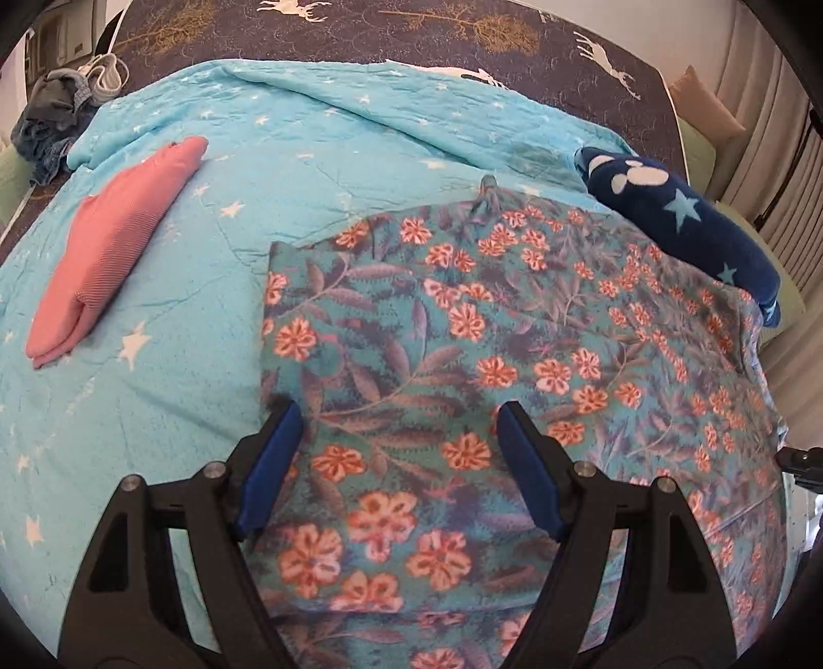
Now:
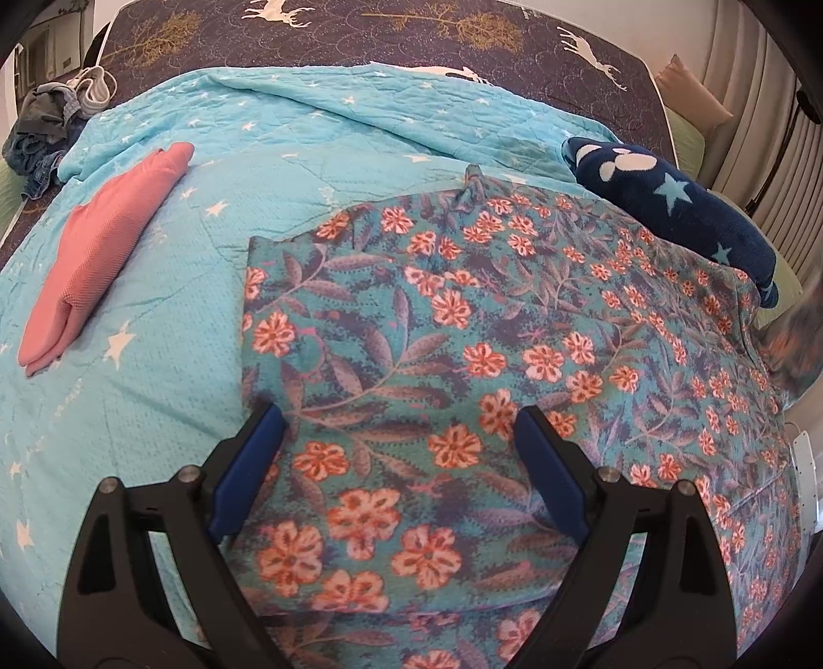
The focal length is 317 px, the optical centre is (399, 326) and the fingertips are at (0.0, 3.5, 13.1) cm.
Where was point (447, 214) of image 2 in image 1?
[463, 226]
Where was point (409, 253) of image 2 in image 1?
[427, 265]
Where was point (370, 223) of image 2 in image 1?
[389, 233]
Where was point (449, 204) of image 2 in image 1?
[466, 216]
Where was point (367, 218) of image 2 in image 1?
[387, 229]
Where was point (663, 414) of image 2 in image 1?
[662, 430]
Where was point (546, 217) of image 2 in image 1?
[558, 231]
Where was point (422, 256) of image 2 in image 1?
[439, 268]
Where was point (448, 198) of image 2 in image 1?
[466, 210]
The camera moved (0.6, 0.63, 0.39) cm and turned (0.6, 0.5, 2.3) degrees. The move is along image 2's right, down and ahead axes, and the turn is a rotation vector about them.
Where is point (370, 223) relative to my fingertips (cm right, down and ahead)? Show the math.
In image 1: (389, 233)
Lens distortion: too large to triangulate
Depth by eye ~ 14.9 cm
Right of the camera ~ -1.5 cm
Down from the camera ~ -5.0 cm
From the fingertips = (right, down, depth) - fingertips = (-1.5, -5.0, 14.9) - (0.0, 3.5, 13.1) = (-1.5, -8.5, 1.8) cm
Is that point where the fingertips would close? no
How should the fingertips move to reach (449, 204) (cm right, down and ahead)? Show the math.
In image 1: (466, 216)
Lens distortion: small
Corrected for the turn = (466, 216) rotated by (-0.6, -0.5, -2.3) degrees = (459, 217)
Disparity in y = 217 - 204 = 13 px
Pixels from centre = 217 - 326 = -109 px
Depth = (focal length * move down - pixels from centre * move ahead) / disparity = (317 * 0.63 - (-109) * 0.39) / 13 = (199.71 - (-42.51)) / 13 = 242.22 / 13 = 18.6 cm
Right of the camera ~ 3.1 cm
Down from the camera ~ -7.6 cm
From the fingertips = (right, down, depth) - fingertips = (3.1, -7.6, 18.6) - (0.0, 3.5, 13.1) = (3.1, -11.1, 5.5) cm
Is that point where the fingertips would close? no
